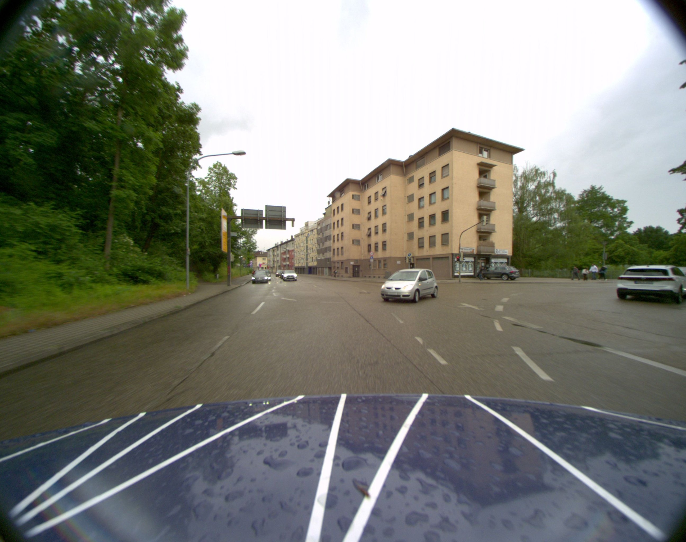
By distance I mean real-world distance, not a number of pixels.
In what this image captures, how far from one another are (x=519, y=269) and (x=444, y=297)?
3751 cm

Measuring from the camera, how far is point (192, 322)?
26.2 feet

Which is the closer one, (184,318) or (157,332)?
(157,332)

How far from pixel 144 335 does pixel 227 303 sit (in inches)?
225

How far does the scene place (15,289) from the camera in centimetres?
816

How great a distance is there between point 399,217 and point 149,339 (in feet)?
116

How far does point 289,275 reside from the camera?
32.3 m

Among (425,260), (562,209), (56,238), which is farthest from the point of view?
(562,209)

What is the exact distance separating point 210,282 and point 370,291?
1893 cm

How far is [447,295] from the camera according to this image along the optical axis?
14.8m

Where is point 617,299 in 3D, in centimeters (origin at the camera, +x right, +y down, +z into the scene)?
(1271, 121, 1119)

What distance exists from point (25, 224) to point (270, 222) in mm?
14784

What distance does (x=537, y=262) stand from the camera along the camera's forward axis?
41445 mm

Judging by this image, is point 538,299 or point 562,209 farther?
point 562,209

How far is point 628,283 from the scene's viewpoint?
1066 centimetres

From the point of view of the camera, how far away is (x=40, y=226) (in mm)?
10441

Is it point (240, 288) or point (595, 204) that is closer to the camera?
point (240, 288)

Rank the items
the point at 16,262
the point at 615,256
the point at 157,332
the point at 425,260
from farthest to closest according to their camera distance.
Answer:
the point at 615,256
the point at 425,260
the point at 16,262
the point at 157,332

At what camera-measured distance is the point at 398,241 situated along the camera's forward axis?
37086 mm

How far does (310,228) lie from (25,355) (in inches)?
2871

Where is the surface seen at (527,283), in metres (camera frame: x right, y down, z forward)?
(18.64, 1.01, 24.45)

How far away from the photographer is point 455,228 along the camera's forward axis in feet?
95.6

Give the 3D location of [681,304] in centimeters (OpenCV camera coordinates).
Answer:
(1587, 146, 1135)
